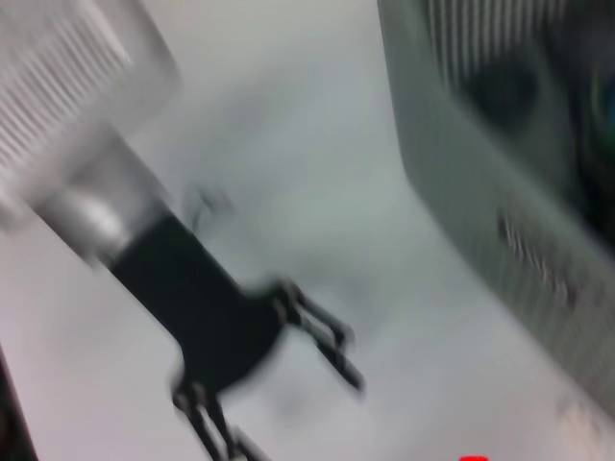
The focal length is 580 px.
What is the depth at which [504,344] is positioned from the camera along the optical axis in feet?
1.282

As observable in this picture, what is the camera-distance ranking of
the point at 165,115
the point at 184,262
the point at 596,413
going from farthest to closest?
the point at 165,115, the point at 596,413, the point at 184,262

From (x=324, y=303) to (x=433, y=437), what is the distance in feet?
0.384

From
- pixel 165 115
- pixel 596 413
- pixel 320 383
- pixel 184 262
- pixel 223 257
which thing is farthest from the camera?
pixel 165 115

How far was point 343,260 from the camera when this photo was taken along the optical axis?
1.430 feet

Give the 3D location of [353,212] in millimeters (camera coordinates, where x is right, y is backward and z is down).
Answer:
(30, -449, -16)

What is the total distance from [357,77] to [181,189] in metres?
0.177

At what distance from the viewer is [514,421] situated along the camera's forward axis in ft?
1.220

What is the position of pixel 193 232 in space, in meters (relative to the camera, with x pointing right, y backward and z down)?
(-0.097, -0.470, 0.000)

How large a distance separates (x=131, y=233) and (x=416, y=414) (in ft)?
0.729

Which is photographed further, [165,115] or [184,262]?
[165,115]

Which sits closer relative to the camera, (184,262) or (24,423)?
(184,262)

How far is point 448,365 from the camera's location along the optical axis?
39.3 centimetres

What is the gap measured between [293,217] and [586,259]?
234 mm

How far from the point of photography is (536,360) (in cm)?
38.3

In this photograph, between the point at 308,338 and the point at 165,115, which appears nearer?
the point at 308,338

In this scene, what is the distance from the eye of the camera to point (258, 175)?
0.478 m

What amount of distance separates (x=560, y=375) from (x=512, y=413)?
4.0 centimetres

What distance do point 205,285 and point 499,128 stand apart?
0.278 meters

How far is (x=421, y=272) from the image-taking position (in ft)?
1.379

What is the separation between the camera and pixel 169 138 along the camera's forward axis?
50.9 cm

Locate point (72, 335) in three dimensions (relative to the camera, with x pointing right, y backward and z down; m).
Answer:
(-0.187, -0.456, 0.080)

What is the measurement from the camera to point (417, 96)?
1.125 feet
